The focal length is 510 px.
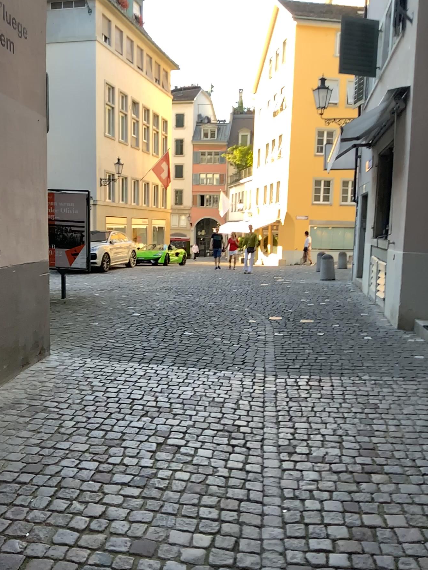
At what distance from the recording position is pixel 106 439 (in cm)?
308

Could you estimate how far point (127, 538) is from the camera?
2.15 m

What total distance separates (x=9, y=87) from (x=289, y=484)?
339 cm

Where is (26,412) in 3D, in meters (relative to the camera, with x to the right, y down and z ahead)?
(-1.25, 0.85, 3.44)

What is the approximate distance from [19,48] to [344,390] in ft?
12.2

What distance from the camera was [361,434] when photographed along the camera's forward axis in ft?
10.8

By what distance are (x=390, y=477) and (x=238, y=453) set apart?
85 cm

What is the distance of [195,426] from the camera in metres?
3.37

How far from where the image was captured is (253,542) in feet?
7.14

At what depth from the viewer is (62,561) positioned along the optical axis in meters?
1.98

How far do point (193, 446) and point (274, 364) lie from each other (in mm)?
2017

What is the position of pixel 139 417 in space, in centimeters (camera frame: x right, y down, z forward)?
(-50, 89, 347)

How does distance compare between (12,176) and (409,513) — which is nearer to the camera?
(409,513)

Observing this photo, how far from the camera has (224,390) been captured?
4.15m

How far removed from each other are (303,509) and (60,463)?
1287mm

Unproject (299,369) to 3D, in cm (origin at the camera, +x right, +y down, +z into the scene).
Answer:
(79, 79, 479)

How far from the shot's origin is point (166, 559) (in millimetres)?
2034

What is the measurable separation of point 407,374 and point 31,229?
3.51 meters

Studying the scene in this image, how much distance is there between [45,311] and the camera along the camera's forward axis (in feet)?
15.7
